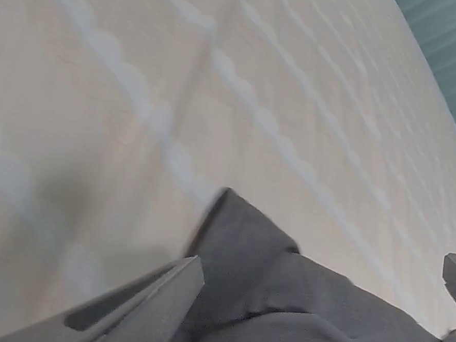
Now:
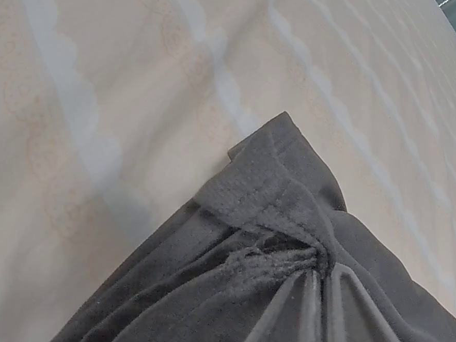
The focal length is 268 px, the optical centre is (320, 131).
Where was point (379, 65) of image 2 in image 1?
[324, 81]
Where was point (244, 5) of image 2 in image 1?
[185, 56]
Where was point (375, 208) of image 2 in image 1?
[322, 232]
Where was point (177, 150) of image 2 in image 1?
[150, 239]
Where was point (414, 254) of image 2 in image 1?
[358, 261]
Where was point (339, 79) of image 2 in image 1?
[284, 113]
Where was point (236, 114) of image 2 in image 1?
[193, 187]
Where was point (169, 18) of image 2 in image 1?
[112, 98]
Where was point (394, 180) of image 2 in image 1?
[339, 199]
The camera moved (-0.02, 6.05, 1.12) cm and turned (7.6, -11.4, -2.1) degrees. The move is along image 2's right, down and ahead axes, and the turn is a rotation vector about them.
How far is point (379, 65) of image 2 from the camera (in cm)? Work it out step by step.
Match in image 1: (324, 81)
Lens distortion: small
Without the rotation = (324, 81) rotated by (-7.6, 11.4, 2.1) degrees = (379, 118)
Shift in y = 118 − 65 = 53 px
Pixels from centre = 118 − 131 = -13 px
Depth = (focal length × move down − pixels from centre × move ahead) ÷ shift = (268 × 6.05 − (-13) × 1.12) ÷ 53 = (1621.4 − (-14.56)) ÷ 53 = 1635.96 ÷ 53 = 30.9 cm
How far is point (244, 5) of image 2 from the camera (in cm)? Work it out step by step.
Match in image 1: (185, 56)
Lens distortion: too large to triangulate
Estimated depth ≈ 18.0 cm
